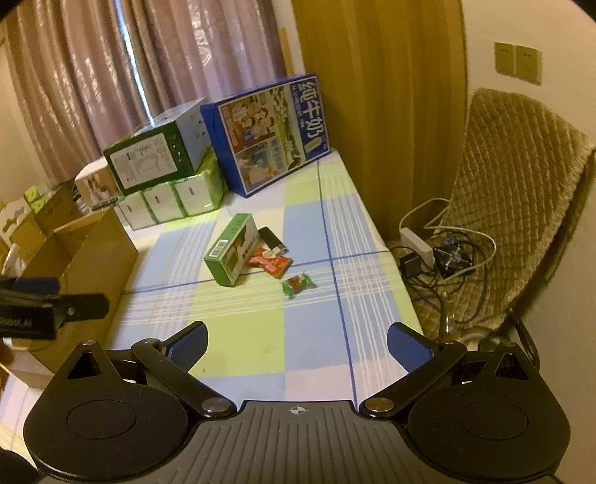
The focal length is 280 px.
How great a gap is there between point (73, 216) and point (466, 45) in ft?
6.366

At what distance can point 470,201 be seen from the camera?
0.707m

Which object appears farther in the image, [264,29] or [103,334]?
[264,29]

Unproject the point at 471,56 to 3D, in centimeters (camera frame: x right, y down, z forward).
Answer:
(51.7, -59.8, 54.3)

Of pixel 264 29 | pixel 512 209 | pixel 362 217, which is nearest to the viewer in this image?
pixel 362 217

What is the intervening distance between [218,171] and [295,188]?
185mm

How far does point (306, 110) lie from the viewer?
0.608 meters

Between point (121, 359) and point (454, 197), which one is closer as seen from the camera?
point (121, 359)

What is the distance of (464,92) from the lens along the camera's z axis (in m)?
0.644

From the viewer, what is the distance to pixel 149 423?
0.045 m

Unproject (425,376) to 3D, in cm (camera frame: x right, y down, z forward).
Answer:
(3.5, 3.3, 6.6)

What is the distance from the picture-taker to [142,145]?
1.598 feet

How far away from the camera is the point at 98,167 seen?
1.784ft

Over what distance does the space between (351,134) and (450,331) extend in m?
0.579

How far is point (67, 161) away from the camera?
4.575 feet

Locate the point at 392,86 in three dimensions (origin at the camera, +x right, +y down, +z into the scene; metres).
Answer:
(0.266, -0.479, 0.643)

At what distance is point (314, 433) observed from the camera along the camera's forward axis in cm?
4.9

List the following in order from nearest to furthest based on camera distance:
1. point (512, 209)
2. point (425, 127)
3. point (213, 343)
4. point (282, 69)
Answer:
point (213, 343) < point (512, 209) < point (425, 127) < point (282, 69)

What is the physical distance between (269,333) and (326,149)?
1.769 feet

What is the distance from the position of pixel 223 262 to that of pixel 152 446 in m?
0.364

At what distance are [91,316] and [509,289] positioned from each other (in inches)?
31.19

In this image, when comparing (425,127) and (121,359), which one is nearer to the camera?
(121,359)

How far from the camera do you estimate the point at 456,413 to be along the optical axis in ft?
0.159
